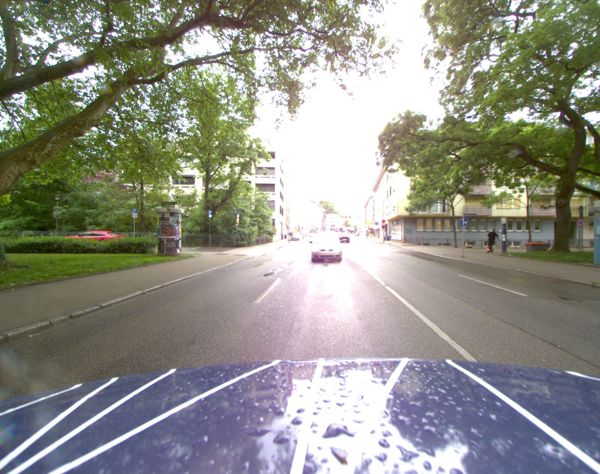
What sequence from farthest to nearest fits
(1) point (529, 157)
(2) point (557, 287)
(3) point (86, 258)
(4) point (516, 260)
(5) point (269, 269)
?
1. (1) point (529, 157)
2. (3) point (86, 258)
3. (4) point (516, 260)
4. (5) point (269, 269)
5. (2) point (557, 287)

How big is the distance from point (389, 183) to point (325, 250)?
32.3 m

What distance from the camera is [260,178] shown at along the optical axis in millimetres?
46649

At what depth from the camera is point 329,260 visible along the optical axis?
12876mm

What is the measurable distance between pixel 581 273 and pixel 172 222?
19331mm

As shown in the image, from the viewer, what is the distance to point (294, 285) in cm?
806

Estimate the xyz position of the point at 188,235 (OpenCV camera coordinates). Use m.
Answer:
(-10.52, -0.15, 24.78)

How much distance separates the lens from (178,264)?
13144 mm

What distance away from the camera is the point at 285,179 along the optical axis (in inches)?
2497

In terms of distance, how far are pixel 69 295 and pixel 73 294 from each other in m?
0.16

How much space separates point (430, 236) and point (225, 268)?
98.9ft

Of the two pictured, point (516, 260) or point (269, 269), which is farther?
point (516, 260)

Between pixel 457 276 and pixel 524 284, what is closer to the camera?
pixel 524 284

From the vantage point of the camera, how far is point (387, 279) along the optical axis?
332 inches

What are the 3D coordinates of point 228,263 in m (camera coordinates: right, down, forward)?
(-3.83, 1.44, 13.95)

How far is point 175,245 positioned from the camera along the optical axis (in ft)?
48.7

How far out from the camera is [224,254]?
19.5 m

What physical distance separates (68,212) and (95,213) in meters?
1.92

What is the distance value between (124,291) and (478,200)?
38943mm

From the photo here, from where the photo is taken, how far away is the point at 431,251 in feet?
68.1

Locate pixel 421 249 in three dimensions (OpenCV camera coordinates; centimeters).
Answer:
(1158, 118, 2240)

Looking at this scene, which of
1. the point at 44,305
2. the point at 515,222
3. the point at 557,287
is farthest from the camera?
the point at 515,222

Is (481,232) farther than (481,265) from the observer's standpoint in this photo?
Yes
